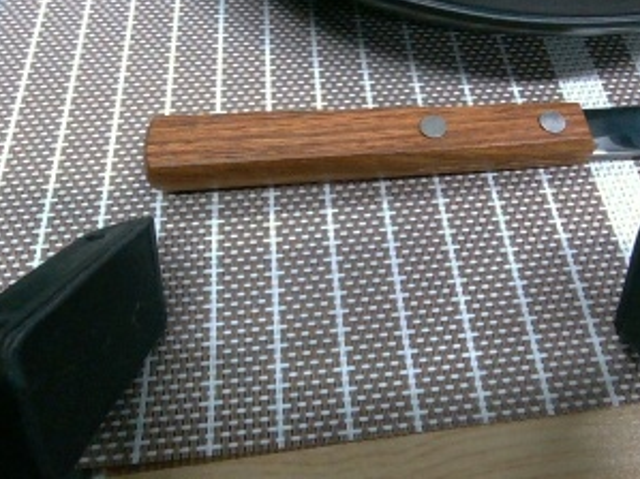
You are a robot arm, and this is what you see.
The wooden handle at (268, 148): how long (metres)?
0.097 metres.
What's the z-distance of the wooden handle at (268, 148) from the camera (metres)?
0.098 metres.
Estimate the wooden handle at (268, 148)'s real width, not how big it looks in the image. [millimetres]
15 millimetres.
